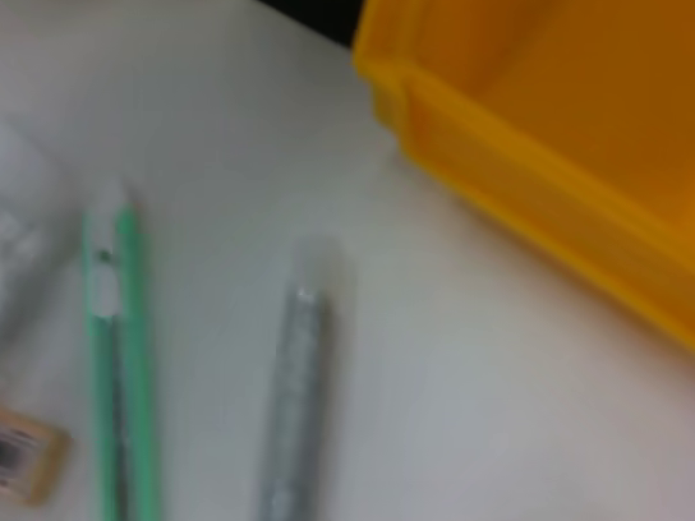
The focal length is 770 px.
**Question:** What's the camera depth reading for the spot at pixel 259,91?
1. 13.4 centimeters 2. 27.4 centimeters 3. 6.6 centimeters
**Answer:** 2

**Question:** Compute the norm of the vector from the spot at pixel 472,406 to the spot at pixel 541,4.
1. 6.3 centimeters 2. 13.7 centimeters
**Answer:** 2

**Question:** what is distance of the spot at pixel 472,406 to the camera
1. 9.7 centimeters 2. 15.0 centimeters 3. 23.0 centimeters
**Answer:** 3

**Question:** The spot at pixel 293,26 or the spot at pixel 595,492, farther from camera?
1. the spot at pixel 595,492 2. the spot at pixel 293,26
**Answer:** 2

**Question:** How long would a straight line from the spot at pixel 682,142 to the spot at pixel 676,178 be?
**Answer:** 1.3 centimeters

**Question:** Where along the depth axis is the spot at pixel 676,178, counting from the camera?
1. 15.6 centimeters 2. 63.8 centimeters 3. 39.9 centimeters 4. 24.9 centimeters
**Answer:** 4

